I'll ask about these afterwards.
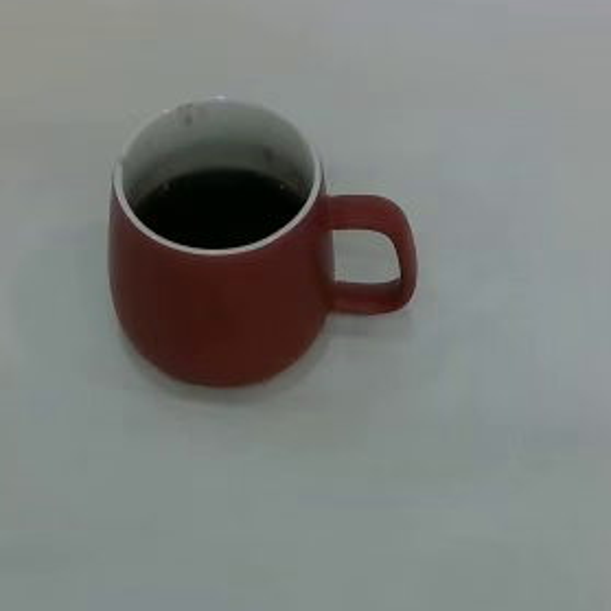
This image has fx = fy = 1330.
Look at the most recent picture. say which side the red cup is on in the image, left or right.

left

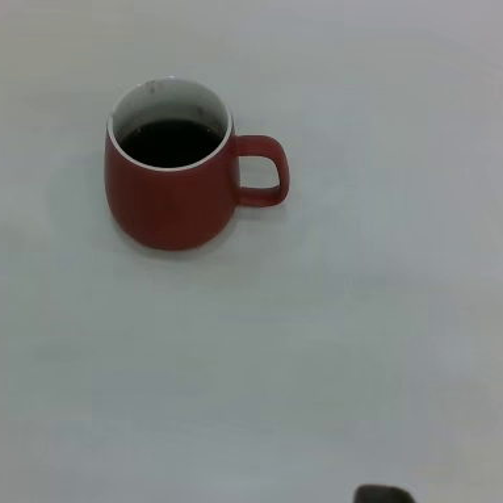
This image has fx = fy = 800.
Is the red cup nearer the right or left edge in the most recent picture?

left

